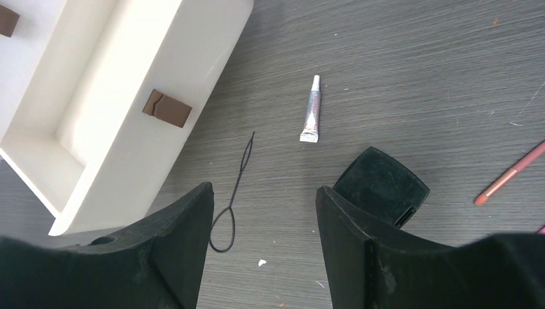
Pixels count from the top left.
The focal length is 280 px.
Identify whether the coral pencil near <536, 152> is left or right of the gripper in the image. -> right
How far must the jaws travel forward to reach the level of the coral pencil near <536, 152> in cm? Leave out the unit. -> 6
